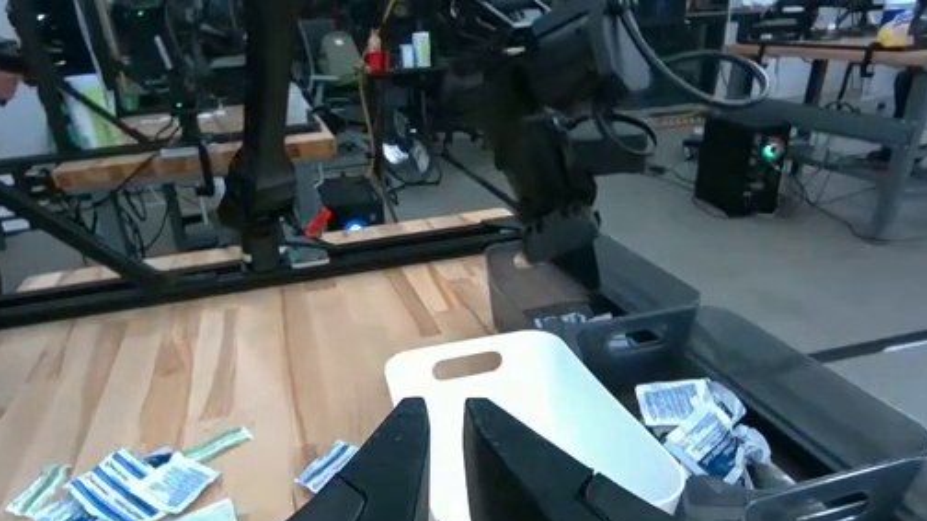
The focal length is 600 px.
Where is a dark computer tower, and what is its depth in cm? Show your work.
Position in the image: (745, 144)
Opposite edges: (733, 216), (748, 120)
Apparent size = sqrt((748 - 733)**2 + (216 - 120)**2) = 97 px
Physical size ~ 47.3 cm
Depth = focal length * physical size / apparent size = 600 * 47.3 / 97 = 292.6 cm
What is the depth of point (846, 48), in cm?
208.6
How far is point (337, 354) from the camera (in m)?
0.62
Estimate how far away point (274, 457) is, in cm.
48.2
